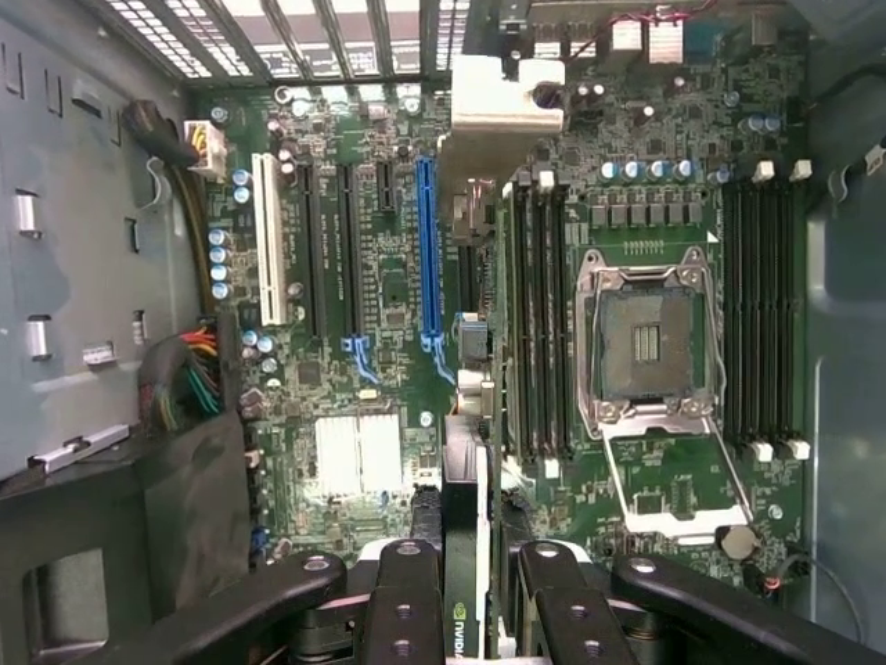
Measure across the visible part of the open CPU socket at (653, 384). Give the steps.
Physical size ≈ 13.9 cm
Opposite edges: (634, 266), (678, 540)
Size in pixels = √((678 - 634)² + (540 - 266)²) = 278 px
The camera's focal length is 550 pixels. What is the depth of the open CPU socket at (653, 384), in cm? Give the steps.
Depth = focal length · physical size / size in pixels = 550 · 13.9 / 278 = 27.5 cm
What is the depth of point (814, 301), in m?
0.29
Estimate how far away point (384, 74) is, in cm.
27.6
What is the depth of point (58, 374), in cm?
17.7
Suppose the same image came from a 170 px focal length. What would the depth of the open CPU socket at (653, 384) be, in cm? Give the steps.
Depth = focal length · physical size / size in pixels = 170 · 13.9 / 278 = 8.5 cm
